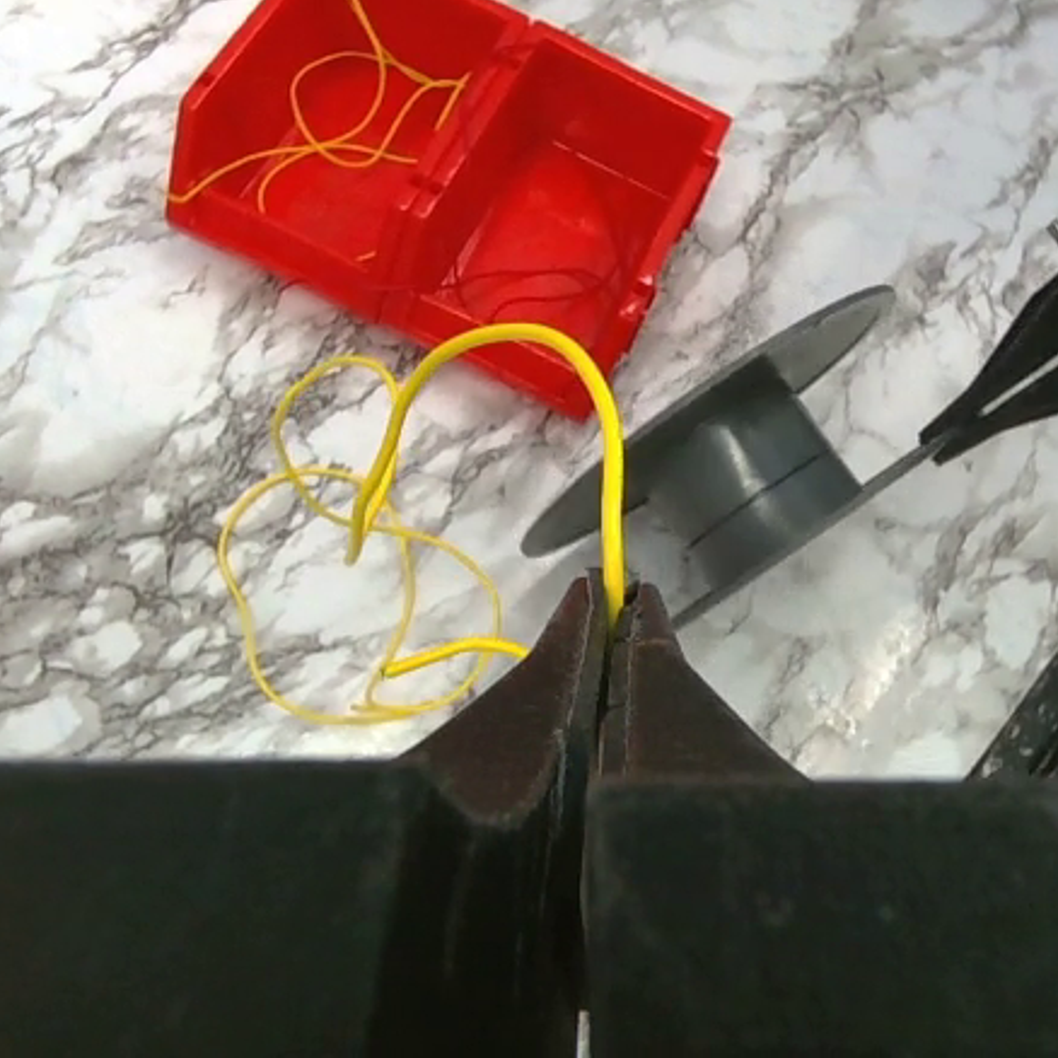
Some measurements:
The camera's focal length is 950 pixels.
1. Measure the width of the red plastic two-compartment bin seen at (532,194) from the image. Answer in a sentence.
I'd put it at 24.0 centimeters.
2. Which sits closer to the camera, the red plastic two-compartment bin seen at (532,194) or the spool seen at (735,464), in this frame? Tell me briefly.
The spool.
